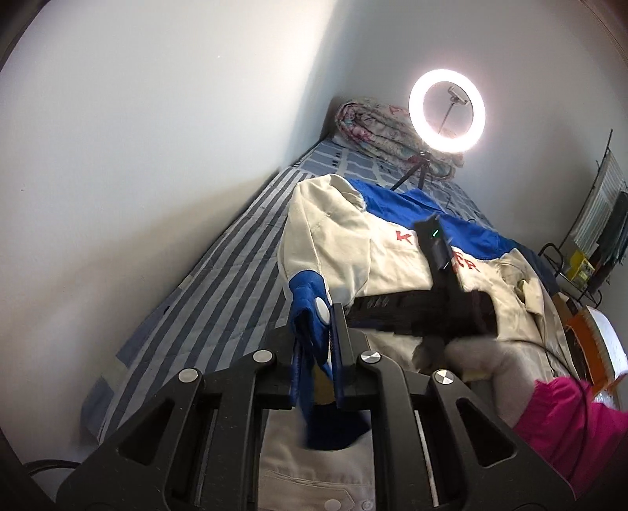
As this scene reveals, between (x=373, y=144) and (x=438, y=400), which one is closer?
(x=438, y=400)

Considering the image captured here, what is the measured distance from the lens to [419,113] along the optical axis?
0.594 metres

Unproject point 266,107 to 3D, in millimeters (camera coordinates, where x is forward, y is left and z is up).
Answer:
(395, 86, 275)

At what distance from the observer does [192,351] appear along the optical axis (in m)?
0.205

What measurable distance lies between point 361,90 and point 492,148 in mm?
1129

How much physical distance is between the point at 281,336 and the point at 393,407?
0.051 metres

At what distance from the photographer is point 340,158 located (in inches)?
38.63

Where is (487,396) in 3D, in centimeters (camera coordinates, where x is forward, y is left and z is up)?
(16.2, -17.1, -13.9)

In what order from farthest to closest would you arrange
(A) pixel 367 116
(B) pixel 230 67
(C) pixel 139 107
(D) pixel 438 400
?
(A) pixel 367 116, (B) pixel 230 67, (C) pixel 139 107, (D) pixel 438 400

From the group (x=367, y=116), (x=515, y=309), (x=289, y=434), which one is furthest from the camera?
(x=367, y=116)

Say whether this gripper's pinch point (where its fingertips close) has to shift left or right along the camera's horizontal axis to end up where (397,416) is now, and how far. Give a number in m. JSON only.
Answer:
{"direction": "right", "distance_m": 0.022}

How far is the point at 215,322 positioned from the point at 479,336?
26.2 centimetres

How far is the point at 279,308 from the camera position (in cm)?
28.0

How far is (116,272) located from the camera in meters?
0.179

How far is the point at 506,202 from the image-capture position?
63.94 inches

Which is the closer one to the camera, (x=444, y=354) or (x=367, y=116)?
(x=444, y=354)

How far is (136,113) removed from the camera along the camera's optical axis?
0.449 feet

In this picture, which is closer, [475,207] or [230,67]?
[230,67]

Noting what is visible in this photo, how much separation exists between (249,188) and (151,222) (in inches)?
10.97

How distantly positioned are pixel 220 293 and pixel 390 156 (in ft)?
3.919

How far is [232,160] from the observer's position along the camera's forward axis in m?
0.358

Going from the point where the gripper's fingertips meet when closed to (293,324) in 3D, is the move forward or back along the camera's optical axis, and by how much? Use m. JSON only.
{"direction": "back", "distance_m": 0.037}

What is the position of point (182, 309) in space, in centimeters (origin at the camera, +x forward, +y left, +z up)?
(23.6, 14.2, -6.1)

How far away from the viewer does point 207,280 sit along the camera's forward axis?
0.911 ft

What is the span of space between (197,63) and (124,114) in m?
0.103

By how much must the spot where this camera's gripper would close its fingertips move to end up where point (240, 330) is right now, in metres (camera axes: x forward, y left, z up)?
(0.112, 0.076, -0.047)

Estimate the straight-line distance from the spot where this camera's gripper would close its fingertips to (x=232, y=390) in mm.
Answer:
76
